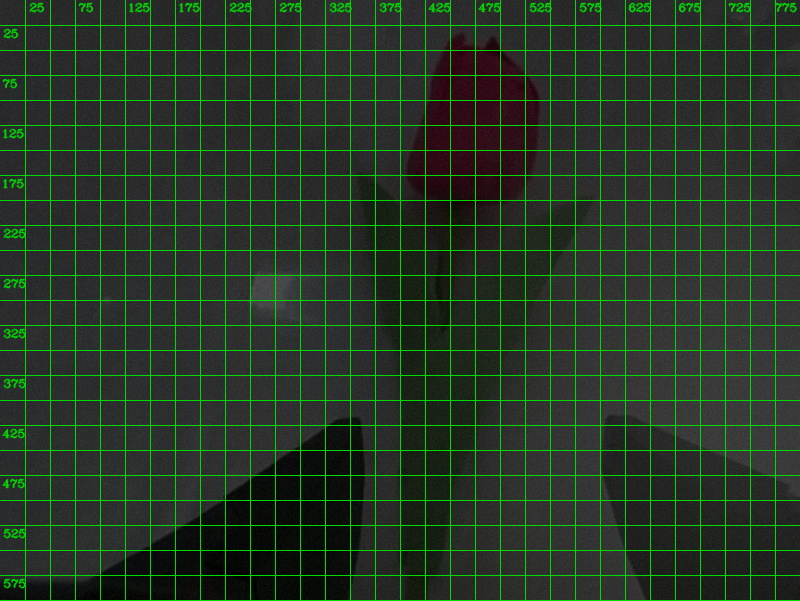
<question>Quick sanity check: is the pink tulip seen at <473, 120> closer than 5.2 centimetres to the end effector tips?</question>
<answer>nope</answer>
